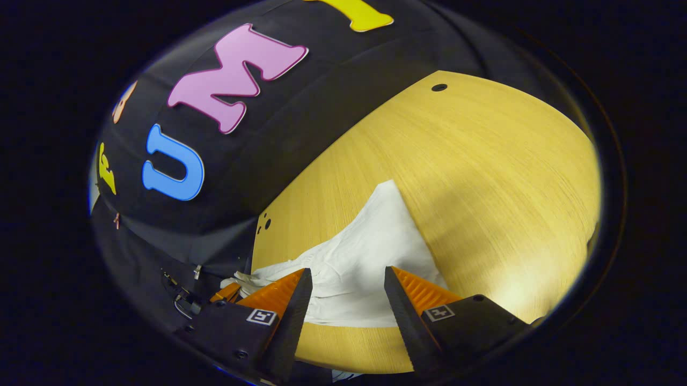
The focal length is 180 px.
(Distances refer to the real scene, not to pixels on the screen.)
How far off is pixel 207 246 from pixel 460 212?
111.1cm

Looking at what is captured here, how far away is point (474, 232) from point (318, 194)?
41.9 cm

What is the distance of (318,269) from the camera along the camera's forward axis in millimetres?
332

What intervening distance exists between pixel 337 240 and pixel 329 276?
84 millimetres

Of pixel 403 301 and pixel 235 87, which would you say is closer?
pixel 403 301

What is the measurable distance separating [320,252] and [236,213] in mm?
566

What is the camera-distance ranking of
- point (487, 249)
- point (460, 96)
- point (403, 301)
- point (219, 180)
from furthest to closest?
point (219, 180), point (460, 96), point (487, 249), point (403, 301)

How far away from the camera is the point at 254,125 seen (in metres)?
0.451

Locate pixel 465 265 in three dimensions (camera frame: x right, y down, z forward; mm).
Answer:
(158, 102, 168)

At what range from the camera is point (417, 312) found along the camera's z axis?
0.236ft

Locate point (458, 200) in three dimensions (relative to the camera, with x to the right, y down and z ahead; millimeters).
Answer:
(174, 6, 222)

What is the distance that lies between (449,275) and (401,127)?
0.402 m

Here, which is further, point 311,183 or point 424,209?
point 311,183

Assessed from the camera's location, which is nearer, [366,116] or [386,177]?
[386,177]

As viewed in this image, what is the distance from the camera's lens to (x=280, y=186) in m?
0.688

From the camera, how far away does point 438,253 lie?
206 mm

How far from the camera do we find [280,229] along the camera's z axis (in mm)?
576

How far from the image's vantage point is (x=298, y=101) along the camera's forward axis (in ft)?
1.459

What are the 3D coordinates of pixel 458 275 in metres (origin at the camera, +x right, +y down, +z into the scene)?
(0.148, 0.117, 0.167)

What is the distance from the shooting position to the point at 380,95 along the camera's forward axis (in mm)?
501

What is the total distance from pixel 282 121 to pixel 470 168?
0.528 m

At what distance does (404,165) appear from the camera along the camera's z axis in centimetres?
33.9

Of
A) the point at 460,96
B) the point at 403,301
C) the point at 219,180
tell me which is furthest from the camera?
the point at 219,180
